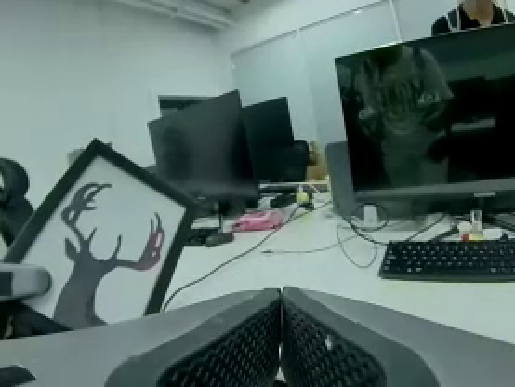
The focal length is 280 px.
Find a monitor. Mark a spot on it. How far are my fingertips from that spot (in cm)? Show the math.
Where the fingertips would meet: pixel (262, 287), depth ≈ 10.7 cm
Monitor: pixel (199, 144), depth ≈ 100.9 cm
Ahead = object depth - fingertip depth = 100.9 - 10.7 = 90.2 cm
Right of the fingertips ≈ -28.8 cm
Down from the fingertips ≈ -9.2 cm
Total distance = √(ahead² + right² + down²) = √(90.2² + (-28.8)² + (-9.2)²) = 95.1 cm
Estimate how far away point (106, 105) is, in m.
2.827
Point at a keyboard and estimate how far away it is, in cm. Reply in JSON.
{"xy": [484, 263], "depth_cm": 42.0}
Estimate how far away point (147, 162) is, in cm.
318.3
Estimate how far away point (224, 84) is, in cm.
428.3
